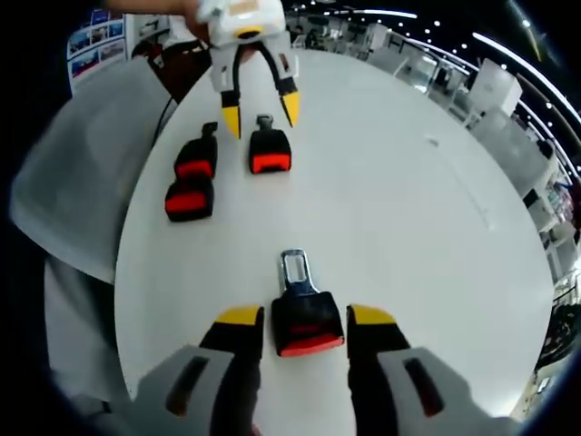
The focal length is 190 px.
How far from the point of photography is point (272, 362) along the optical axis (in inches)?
4.91

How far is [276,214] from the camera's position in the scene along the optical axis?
199 millimetres

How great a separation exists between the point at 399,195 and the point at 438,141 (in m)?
0.325

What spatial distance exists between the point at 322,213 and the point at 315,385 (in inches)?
6.66

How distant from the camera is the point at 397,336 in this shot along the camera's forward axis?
0.226 feet

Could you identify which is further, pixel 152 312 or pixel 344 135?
pixel 344 135

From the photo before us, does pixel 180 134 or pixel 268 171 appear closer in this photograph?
pixel 268 171

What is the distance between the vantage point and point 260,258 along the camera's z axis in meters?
0.173

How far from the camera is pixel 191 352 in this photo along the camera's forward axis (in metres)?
0.054

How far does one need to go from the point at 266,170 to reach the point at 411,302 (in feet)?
0.724

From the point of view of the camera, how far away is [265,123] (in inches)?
11.20

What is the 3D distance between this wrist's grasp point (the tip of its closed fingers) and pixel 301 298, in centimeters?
1.0

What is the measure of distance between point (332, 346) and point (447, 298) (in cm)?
15.7

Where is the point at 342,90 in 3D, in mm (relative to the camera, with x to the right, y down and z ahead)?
(132, -380, 445)

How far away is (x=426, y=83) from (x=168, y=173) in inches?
203.95

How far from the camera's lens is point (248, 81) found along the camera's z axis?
17.17 inches

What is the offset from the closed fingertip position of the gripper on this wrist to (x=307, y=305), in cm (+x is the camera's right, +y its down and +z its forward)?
(0.4, -0.4, 0.2)

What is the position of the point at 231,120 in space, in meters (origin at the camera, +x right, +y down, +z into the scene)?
(-0.080, -0.128, 0.206)

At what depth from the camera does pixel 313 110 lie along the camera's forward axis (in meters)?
0.341

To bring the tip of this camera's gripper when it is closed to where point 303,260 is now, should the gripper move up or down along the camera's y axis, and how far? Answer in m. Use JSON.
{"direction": "up", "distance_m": 0.028}

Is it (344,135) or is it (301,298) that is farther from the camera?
(344,135)

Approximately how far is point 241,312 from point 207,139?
225 mm

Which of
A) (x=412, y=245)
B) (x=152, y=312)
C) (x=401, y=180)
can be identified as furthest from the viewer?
(x=401, y=180)

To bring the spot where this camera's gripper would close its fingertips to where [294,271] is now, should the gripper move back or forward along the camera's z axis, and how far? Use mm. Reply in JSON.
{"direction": "forward", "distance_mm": 42}

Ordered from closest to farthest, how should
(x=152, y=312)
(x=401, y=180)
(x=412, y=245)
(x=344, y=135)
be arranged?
(x=152, y=312) < (x=412, y=245) < (x=401, y=180) < (x=344, y=135)

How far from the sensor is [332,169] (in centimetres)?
24.5

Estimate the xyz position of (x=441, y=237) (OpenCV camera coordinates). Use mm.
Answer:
(195, 19, 205)
